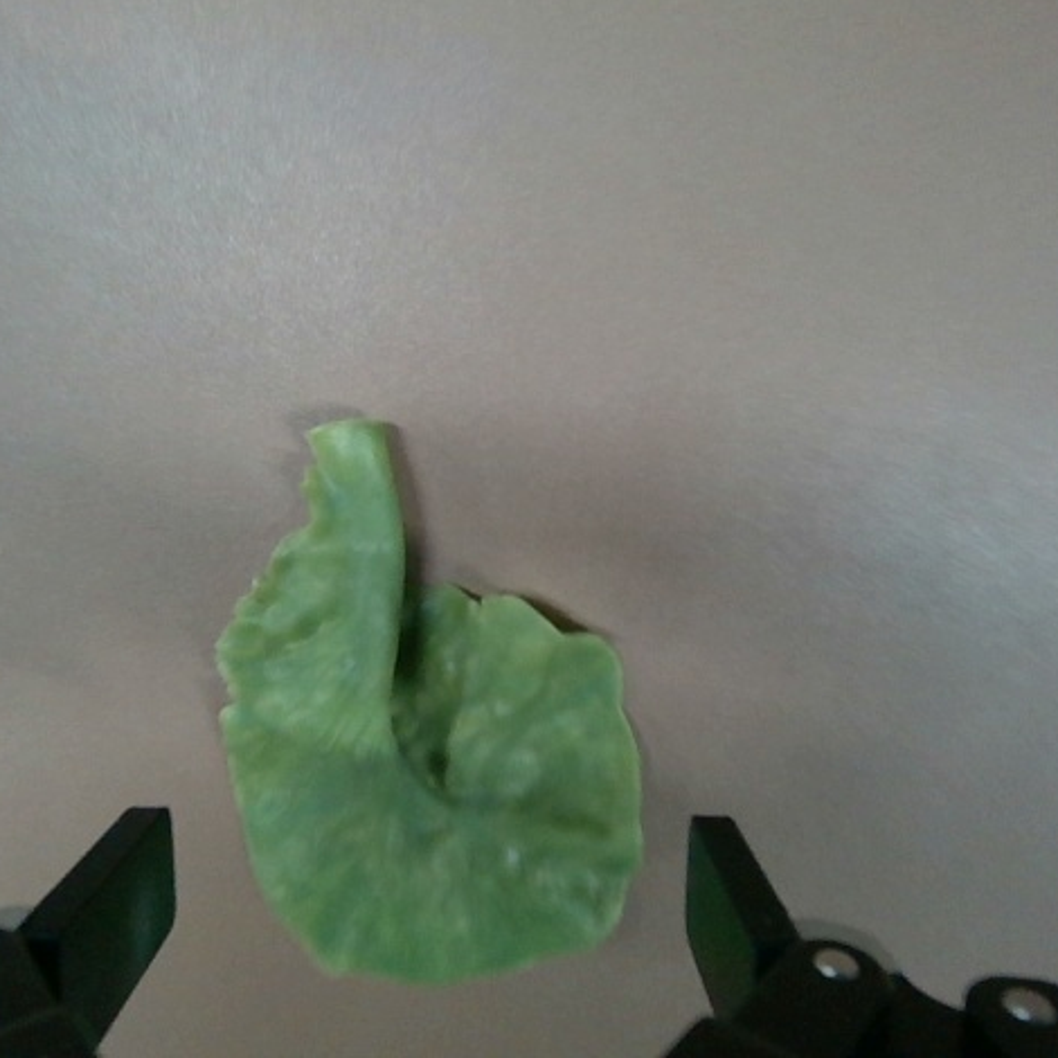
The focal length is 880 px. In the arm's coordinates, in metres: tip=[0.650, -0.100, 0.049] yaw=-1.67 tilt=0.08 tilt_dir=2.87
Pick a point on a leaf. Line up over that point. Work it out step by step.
Leaf: pixel (431, 743)
Spot straight below the gripper: (447, 748)
Offset right in the picture: about -0.004 m
Offset up in the picture: about 0.000 m
Picture right, in the arm's axes = (cos(yaw), sin(yaw)) = (cos(-1.67), sin(-1.67)) = (-0.099, -0.995)
Picture up, in the arm's axes = (-sin(yaw), cos(yaw)) = (0.995, -0.099)
Move = offset right * picture right + offset up * picture up = -0.004 * (-0.099, -0.995) + 0.000 * (0.995, -0.099) = (0.000, 0.004) m
Goal = tip + move = (0.650, -0.100) + (0.000, 0.004) = (0.650, -0.096) m
Distance to move = sqrt(0.000^2 + 0.004^2) = 0.004 m
Lined up before the move (within 0.02 m)? 0.004 < 0.02, so yes
